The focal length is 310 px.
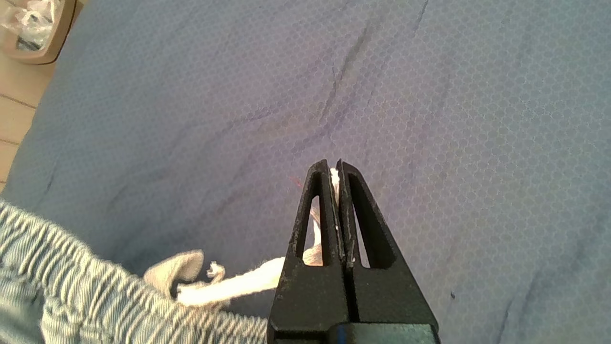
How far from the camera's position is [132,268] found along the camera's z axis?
0.310m

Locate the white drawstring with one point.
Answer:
(229, 286)

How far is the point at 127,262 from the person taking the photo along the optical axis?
31.4 cm

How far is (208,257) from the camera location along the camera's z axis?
0.301 m
